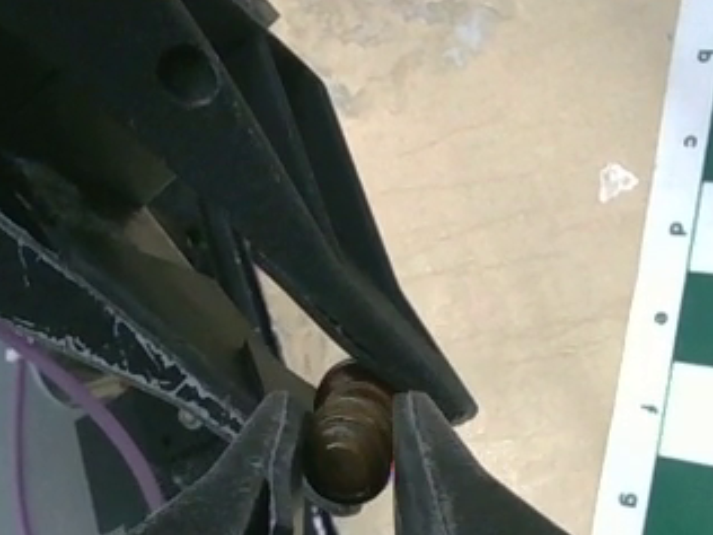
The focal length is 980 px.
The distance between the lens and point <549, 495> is 39.8 cm.
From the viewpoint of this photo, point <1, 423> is 56.3 cm away.
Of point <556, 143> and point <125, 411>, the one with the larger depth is point <125, 411>.
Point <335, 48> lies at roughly 51.5 cm from the camera.
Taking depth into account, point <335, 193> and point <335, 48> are 34.8 cm apart.
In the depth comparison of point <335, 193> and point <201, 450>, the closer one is point <335, 193>.
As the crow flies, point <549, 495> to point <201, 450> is 17.7 cm.
